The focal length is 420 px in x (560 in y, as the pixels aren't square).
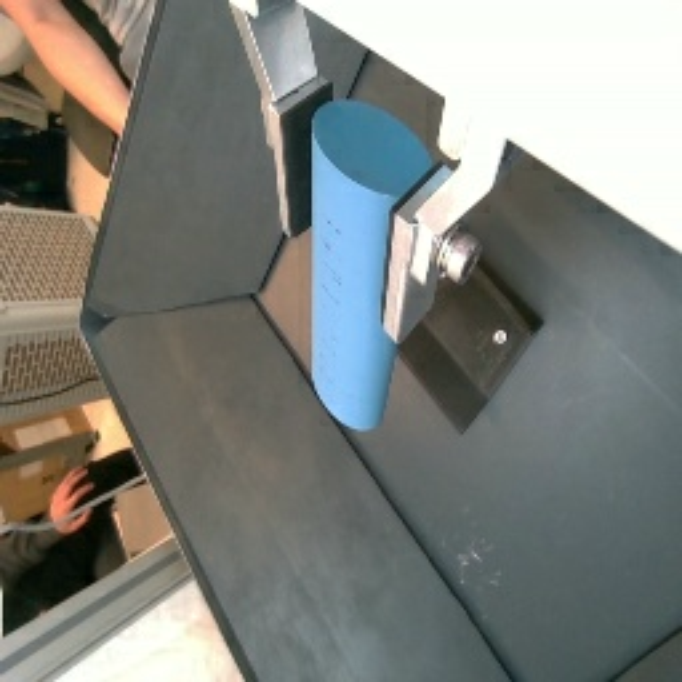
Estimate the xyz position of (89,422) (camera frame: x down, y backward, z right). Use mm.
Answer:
(364, -2459, -1455)

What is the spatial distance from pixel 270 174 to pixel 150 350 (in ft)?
0.801

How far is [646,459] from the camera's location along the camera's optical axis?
0.351 m

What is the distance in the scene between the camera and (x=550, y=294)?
0.382 metres

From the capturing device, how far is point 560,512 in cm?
39.1

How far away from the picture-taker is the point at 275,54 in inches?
4.86

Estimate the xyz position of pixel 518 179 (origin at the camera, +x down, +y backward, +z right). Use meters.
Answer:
(-0.114, -0.390, 0.174)

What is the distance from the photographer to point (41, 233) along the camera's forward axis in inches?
70.74

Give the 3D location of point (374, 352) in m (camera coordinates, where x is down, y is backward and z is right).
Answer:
(0.003, -0.157, 0.015)

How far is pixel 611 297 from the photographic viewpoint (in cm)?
35.6

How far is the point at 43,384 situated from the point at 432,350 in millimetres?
1679

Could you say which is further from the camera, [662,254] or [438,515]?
[438,515]

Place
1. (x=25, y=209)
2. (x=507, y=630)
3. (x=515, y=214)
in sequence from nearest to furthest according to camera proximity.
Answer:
(x=515, y=214) < (x=507, y=630) < (x=25, y=209)

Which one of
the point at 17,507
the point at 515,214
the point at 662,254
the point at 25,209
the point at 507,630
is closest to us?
the point at 662,254

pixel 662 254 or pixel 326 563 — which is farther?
pixel 326 563

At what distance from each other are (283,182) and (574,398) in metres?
0.343

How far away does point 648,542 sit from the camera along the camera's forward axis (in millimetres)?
354

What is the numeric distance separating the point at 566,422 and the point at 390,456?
189mm

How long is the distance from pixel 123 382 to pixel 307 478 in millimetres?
268

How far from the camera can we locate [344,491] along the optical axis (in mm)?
489

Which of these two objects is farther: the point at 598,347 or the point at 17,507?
the point at 17,507

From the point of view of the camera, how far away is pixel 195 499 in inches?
19.47

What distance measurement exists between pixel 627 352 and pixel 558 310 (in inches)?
2.37
